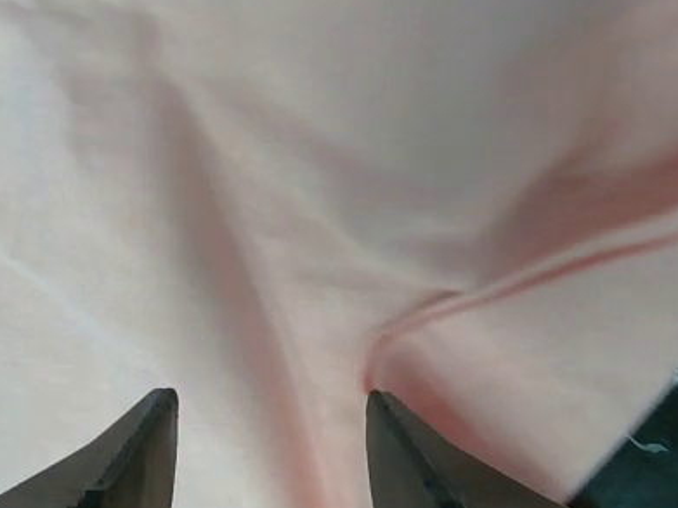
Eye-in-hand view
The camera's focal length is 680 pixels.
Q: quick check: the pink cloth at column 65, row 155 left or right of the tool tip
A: Left, that's it.
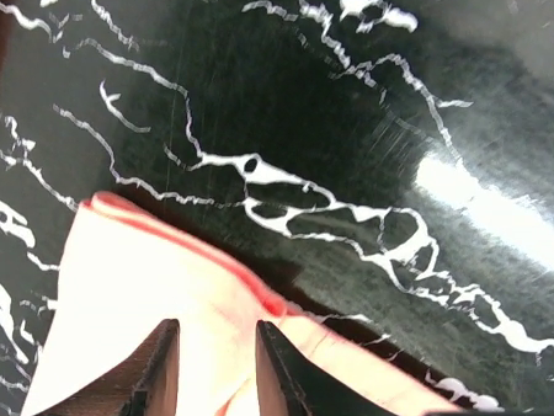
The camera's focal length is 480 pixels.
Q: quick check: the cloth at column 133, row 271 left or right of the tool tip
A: Left, that's it.
